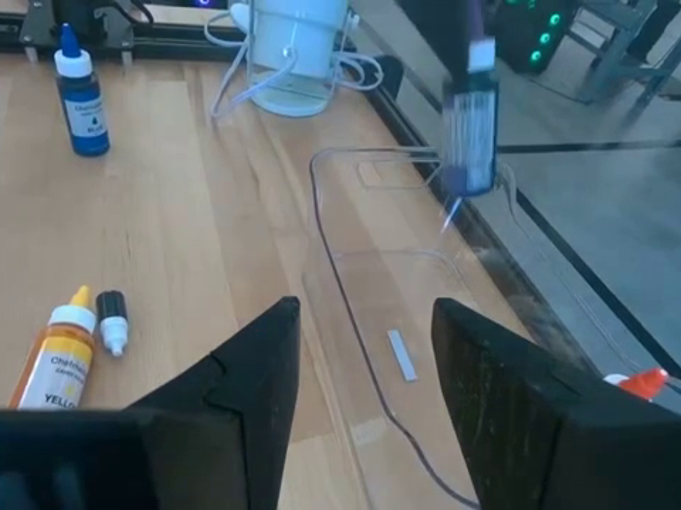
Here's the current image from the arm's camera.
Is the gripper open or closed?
It is open.
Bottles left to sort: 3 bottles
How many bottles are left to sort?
There are 3 bottles left to sort.
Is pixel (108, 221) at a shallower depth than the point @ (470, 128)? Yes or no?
No.
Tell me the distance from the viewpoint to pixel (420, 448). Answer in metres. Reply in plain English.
Depth: 0.311 m.
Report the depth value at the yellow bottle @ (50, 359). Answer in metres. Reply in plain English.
I'd estimate 0.262 m.
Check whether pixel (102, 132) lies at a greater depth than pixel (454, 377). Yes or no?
Yes.
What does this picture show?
A robot gripper's black fingers are over a wooden table with small bottles of colouring, a clear plastic item and a white robot base with cables.
